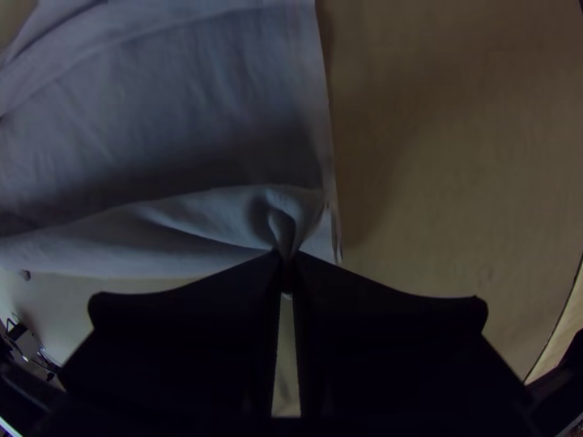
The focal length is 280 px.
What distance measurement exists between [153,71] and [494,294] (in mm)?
333

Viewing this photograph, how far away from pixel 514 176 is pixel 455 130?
2.63 inches

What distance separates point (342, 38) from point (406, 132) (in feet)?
0.230

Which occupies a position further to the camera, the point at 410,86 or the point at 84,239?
the point at 84,239

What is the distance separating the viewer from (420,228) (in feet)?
0.593

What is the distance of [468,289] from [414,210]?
0.097 m

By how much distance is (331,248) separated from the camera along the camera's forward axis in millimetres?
190

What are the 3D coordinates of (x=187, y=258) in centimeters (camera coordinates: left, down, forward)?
(7.4, 3.0, 18.8)

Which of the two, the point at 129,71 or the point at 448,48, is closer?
the point at 448,48

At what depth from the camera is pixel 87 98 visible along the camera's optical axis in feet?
0.542

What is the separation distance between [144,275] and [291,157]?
0.152 meters

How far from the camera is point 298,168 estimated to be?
17.2cm

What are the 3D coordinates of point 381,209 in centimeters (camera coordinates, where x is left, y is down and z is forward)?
(-6.0, -0.5, 17.8)

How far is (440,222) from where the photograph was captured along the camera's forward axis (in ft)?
0.582

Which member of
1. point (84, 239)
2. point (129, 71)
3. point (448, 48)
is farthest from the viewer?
point (84, 239)

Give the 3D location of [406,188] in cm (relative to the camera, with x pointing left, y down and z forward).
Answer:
(-7.6, -1.8, 17.1)

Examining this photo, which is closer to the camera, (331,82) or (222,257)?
(331,82)

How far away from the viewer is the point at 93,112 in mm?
169

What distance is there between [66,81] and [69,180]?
0.092 metres

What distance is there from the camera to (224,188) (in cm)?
17.6

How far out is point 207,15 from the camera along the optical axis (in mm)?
137

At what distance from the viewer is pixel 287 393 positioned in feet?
0.894

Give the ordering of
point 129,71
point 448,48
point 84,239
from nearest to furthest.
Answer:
point 448,48 → point 129,71 → point 84,239
